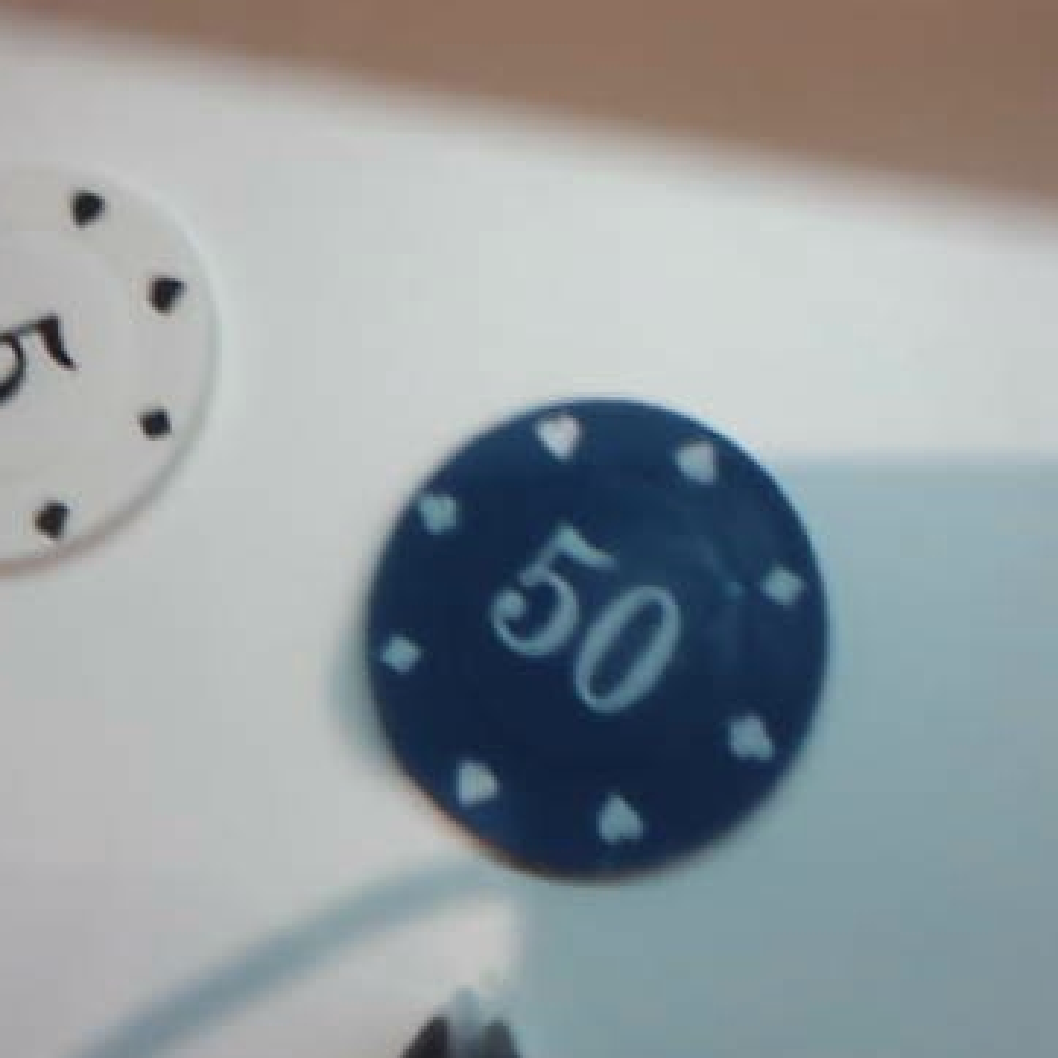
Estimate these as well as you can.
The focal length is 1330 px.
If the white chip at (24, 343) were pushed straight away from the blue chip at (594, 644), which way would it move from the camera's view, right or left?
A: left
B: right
A
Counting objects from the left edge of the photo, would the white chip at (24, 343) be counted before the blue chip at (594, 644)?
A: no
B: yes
B
